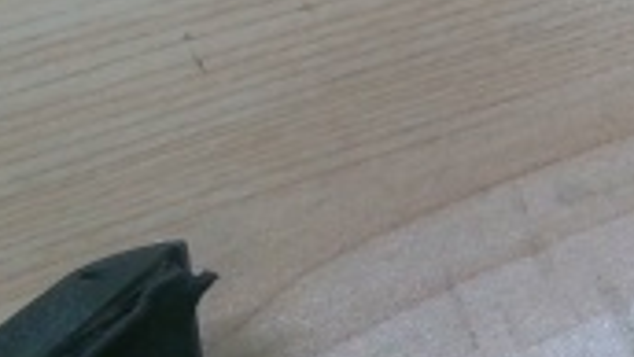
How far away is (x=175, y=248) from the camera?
8.9 cm

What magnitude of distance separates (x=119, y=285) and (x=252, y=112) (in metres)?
0.049

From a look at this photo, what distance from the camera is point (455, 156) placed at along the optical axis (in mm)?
114

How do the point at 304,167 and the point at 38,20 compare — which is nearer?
the point at 304,167

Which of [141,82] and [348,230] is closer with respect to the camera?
[348,230]

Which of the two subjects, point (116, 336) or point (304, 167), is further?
point (304, 167)

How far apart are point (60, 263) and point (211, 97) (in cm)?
3.2

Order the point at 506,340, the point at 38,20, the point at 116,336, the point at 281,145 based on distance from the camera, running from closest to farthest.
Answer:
the point at 116,336, the point at 506,340, the point at 281,145, the point at 38,20

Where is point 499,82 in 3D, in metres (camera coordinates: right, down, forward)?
(0.027, -0.015, 0.119)

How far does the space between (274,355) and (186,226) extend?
2.4 cm

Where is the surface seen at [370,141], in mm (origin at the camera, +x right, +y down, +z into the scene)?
(8, -5, 118)

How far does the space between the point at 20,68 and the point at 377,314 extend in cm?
7.1

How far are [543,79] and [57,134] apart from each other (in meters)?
0.073

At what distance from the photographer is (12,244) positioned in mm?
122

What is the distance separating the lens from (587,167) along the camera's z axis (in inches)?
4.28

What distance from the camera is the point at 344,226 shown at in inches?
4.41

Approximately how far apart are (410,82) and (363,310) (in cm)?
3.7

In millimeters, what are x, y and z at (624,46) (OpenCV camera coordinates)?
(47, -21, 118)

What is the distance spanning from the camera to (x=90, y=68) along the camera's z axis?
13.5 cm

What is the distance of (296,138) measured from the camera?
121 millimetres

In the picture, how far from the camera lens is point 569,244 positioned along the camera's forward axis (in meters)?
0.104

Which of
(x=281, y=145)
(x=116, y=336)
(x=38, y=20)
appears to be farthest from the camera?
(x=38, y=20)

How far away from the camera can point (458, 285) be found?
0.341 ft
